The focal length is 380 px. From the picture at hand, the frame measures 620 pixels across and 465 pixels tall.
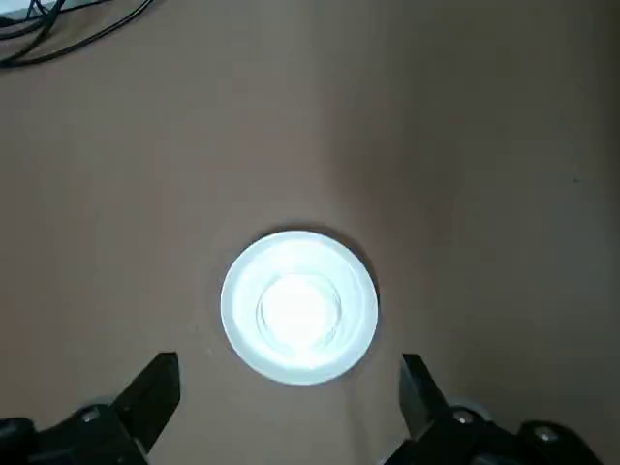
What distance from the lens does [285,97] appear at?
1.402ft

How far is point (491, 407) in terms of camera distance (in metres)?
0.448

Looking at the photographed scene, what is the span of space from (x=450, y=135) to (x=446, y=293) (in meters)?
0.180

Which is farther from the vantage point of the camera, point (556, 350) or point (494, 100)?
point (556, 350)

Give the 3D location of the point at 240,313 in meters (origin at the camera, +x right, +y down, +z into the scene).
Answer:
(-0.086, 0.092, 0.457)

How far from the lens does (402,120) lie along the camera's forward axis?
418mm

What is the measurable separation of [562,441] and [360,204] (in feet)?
1.178

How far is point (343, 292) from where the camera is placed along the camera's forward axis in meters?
0.445

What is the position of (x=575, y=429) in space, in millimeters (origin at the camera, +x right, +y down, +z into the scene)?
(312, 227, 441)

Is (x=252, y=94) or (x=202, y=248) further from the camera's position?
(x=202, y=248)

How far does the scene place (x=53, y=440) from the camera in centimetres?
9.4

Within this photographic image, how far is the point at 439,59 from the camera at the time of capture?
0.406m

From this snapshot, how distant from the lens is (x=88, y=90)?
0.448 metres

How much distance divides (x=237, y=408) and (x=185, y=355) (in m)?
0.096

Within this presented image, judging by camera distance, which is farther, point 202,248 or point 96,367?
point 96,367

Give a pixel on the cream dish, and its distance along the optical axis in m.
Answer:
[299, 305], 0.453 m

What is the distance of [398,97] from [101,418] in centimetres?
40.8

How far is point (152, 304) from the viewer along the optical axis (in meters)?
0.475
